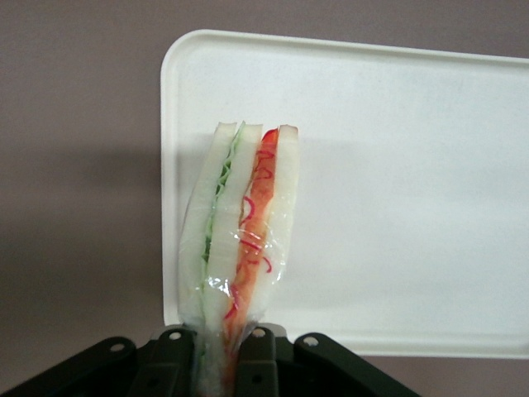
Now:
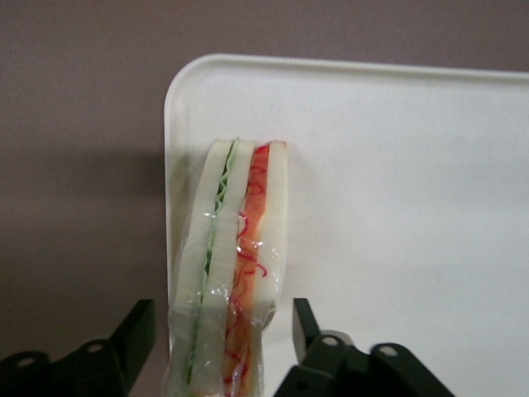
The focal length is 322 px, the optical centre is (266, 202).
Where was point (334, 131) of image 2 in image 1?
[301, 100]
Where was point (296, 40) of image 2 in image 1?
[270, 23]
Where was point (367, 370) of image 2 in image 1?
on the gripper
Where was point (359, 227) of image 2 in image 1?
[323, 181]
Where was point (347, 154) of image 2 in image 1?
[312, 119]
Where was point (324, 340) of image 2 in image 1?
on the gripper
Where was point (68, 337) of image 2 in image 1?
[75, 275]
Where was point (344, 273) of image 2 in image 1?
[310, 220]
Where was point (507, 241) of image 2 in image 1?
[443, 194]
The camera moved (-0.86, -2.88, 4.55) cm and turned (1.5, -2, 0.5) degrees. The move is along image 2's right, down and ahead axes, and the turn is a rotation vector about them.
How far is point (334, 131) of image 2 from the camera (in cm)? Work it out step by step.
Same point in image 1: (301, 100)
Lens distortion: small
Corrected for the turn = (301, 100) rotated by (-1.5, 2, -0.5) degrees = (311, 108)
Parallax in x = 311 - 334 = -23 px
Pixels from centre = 311 - 266 = 45 px
Depth = (focal length * move right - pixels from centre * move ahead) / parallax = (322 * (-0.86) - 45 * 4.55) / (-23) = (-276.92 - 204.75) / (-23) = -481.67 / (-23) = 20.9 cm
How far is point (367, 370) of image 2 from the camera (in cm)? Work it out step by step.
Same point in image 1: it moves with the camera, so can't triangulate
Depth by eye: about 10.5 cm
